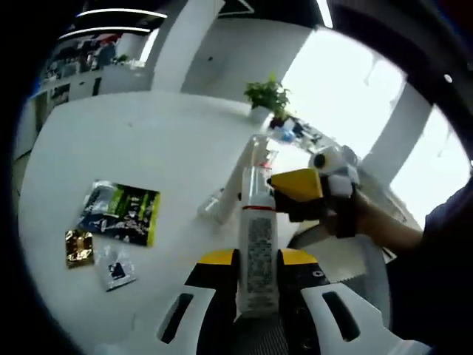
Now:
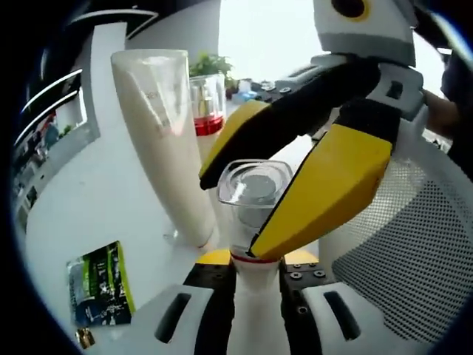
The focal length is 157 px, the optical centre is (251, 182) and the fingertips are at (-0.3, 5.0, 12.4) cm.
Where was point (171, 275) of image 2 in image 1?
[191, 236]
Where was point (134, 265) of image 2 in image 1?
[168, 215]
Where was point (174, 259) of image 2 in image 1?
[198, 225]
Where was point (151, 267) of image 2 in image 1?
[180, 221]
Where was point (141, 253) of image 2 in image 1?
[176, 209]
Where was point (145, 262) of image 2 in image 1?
[177, 216]
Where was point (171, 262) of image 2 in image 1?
[195, 226]
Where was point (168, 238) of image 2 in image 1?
[199, 208]
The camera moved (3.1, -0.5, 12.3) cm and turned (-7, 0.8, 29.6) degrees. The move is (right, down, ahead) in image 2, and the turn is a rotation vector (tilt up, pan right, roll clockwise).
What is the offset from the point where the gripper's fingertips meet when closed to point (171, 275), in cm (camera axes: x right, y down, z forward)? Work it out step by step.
Same point in image 1: (191, 236)
Lens distortion: too large to triangulate
Depth ≈ 13.2 cm
Right of the camera ≈ -8.8 cm
Down from the camera ≈ 10.2 cm
From the fingertips = (right, down, depth) − fingertips = (-8.8, 10.2, 13.2) − (-0.3, 5.0, 12.4) = (-8.5, 5.2, 0.8) cm
Is that point where the fingertips would close? no
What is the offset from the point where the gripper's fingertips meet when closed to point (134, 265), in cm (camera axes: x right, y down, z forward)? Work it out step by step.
Same point in image 1: (168, 215)
Lens distortion: too large to triangulate
Depth ≈ 13.0 cm
Right of the camera ≈ -14.2 cm
Down from the camera ≈ 10.2 cm
From the fingertips = (right, down, depth) − fingertips = (-14.2, 10.2, 13.0) − (-0.3, 5.0, 12.4) = (-13.9, 5.2, 0.6) cm
Is that point where the fingertips would close? no
